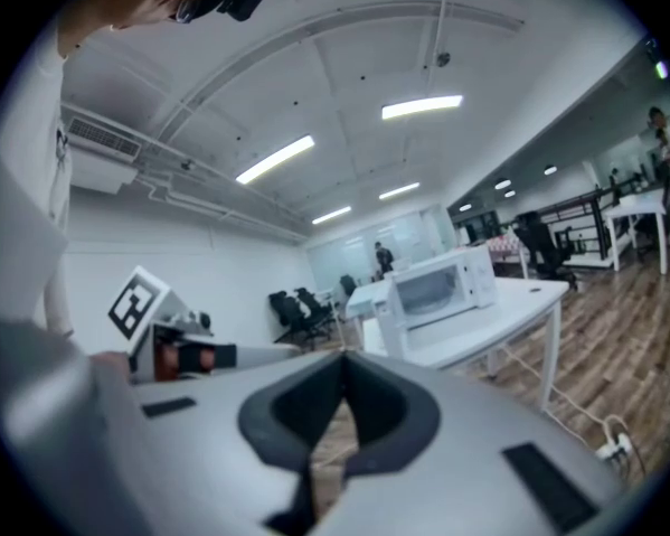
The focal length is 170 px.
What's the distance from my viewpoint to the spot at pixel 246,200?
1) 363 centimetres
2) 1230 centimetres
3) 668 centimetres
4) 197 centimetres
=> 1
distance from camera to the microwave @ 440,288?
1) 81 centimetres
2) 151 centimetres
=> 1
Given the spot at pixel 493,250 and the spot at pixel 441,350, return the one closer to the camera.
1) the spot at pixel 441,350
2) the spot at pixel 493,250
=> 1
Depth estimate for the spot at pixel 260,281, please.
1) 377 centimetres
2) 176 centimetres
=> 1
